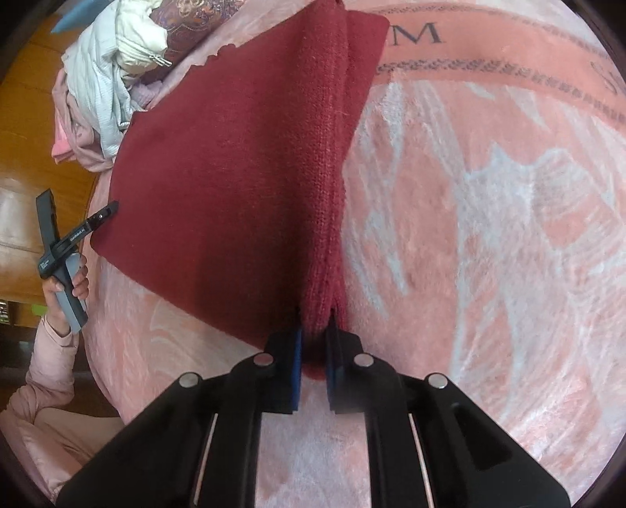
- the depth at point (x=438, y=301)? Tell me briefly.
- 9.8 centimeters from the camera.
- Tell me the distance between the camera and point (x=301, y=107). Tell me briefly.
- 12.2 centimeters from the camera.
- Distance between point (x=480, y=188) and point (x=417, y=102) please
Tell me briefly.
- Somewhere around 6.4 centimeters.
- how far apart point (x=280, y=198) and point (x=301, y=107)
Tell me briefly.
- Roughly 5.8 centimeters in a straight line.
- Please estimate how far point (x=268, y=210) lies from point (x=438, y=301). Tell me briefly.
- roughly 10.0 centimeters
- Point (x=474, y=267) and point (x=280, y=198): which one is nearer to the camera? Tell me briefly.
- Going with point (x=474, y=267).
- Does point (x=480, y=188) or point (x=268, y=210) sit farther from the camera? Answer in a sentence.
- Point (x=268, y=210) is farther.
